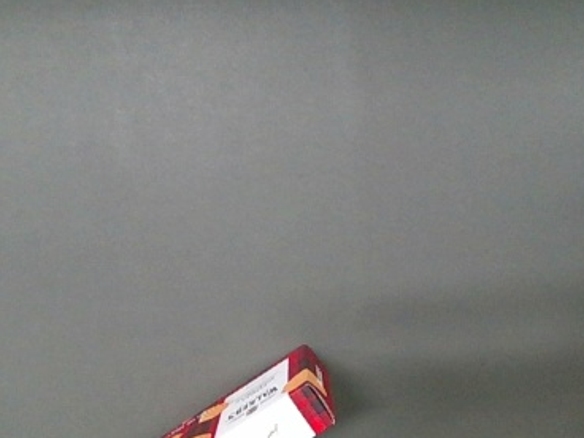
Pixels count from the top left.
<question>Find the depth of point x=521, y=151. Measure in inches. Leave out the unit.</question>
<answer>21.2</answer>
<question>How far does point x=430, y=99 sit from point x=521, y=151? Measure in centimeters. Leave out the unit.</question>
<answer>9.1</answer>
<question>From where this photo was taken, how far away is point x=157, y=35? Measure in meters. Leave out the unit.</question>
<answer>0.532</answer>
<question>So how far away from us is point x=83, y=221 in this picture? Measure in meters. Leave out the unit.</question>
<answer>0.548</answer>
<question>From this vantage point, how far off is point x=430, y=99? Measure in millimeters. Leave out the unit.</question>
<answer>535</answer>
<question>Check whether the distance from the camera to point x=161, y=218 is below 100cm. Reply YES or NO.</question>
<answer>YES</answer>
